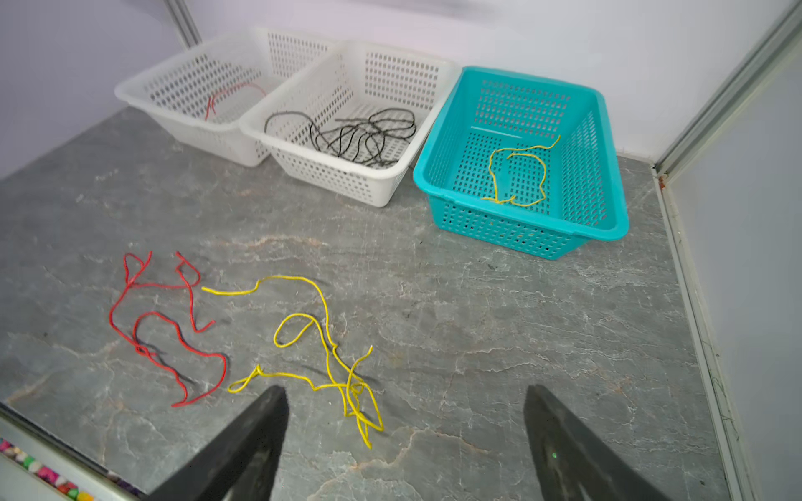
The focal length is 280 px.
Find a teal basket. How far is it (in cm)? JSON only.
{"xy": [502, 110], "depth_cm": 57.0}
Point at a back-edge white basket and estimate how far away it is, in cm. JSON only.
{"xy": [366, 79], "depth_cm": 62.2}
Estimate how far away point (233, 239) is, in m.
0.428
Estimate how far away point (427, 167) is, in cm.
38.4
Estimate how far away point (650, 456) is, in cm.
28.8
